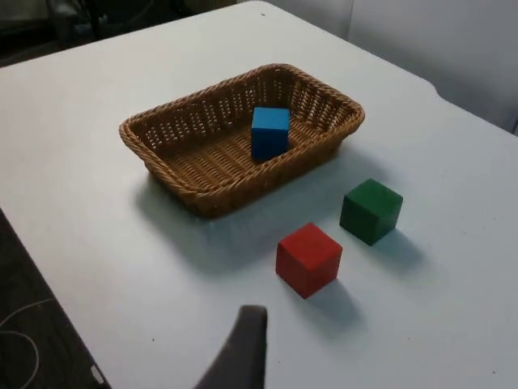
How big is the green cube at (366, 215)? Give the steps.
Actual size ≈ 7.0 cm
Edge pixels: (354, 235), (386, 186)
Size in pixels = sqrt((386 - 354)^2 + (235 - 186)^2) = 59 px
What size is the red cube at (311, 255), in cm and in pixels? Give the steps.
Actual size ≈ 6.8 cm
Edge pixels: (286, 283), (329, 236)
Size in pixels = sqrt((329 - 286)^2 + (283 - 236)^2) = 64 px
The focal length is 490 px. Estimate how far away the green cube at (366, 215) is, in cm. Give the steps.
Depth = focal length * actual size / size in pixels = 490 * 7.0 / 59 = 58.1 cm
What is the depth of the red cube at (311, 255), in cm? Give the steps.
Depth = focal length * actual size / size in pixels = 490 * 6.8 / 64 = 52.1 cm
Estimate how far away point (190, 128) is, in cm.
70.6
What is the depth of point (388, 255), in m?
0.571
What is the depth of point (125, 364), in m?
0.462
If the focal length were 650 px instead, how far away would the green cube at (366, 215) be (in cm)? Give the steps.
Depth = focal length * actual size / size in pixels = 650 * 7.0 / 59 = 77.1 cm
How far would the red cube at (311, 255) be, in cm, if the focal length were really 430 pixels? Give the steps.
Depth = focal length * actual size / size in pixels = 430 * 6.8 / 64 = 45.7 cm
